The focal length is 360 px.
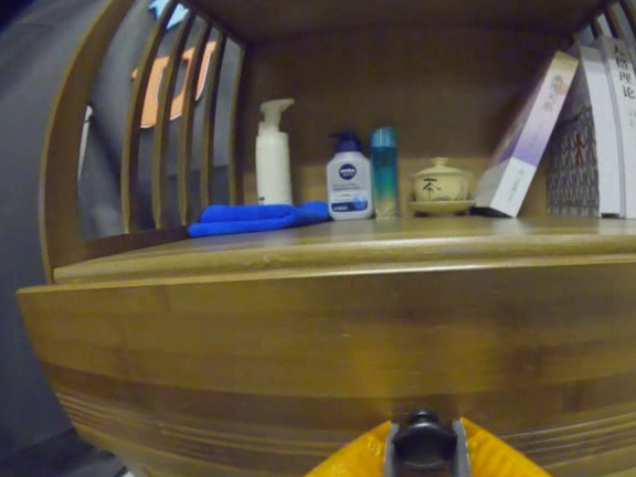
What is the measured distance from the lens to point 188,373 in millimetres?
168

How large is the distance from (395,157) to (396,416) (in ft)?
1.312

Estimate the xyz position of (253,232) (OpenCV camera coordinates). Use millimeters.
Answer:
(-70, -9, 380)

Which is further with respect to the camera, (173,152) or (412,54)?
(412,54)

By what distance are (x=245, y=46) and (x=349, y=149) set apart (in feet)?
1.013

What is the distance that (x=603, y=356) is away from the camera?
111mm

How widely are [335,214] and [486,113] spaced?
275 millimetres

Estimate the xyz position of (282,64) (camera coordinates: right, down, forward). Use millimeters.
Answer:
(-85, -328, 522)

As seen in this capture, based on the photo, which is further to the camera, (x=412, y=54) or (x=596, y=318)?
(x=412, y=54)

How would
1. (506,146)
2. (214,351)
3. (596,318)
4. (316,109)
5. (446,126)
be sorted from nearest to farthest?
(596,318) < (214,351) < (506,146) < (446,126) < (316,109)

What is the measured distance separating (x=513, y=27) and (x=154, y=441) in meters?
0.721

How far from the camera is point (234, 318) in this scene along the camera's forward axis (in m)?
0.158

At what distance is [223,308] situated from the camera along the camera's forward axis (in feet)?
0.522

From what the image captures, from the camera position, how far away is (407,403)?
13.6cm

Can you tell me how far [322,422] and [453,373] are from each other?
68 mm

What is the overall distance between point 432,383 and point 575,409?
7.4cm

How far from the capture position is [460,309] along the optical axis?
0.131 m

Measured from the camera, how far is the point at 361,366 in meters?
0.142

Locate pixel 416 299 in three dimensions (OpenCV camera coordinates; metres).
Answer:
(0.039, 0.028, 0.136)

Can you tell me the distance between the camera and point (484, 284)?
0.129m

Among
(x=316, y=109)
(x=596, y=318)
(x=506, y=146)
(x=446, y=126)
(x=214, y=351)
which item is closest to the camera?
(x=596, y=318)

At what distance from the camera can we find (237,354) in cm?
15.8

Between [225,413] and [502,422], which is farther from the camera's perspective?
[225,413]
